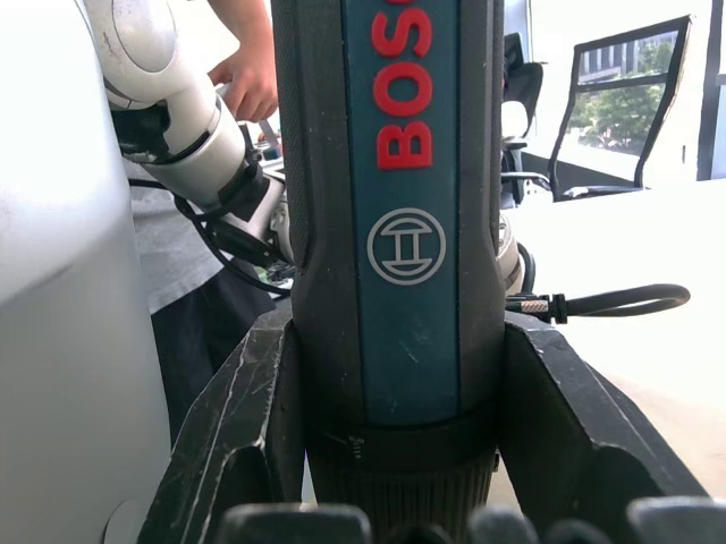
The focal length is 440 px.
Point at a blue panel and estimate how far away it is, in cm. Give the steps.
Location: (396, 226)
Edge pixels: (353, 212), (456, 212)
Size in the image = 456 - 353 = 103 px
Real size ~ 1.5 cm
Depth = focal length * real size / size in the image = 440 * 1.5 / 103 = 6.4 cm
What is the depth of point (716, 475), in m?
0.21
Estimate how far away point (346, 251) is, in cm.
6.7
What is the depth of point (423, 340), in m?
0.07
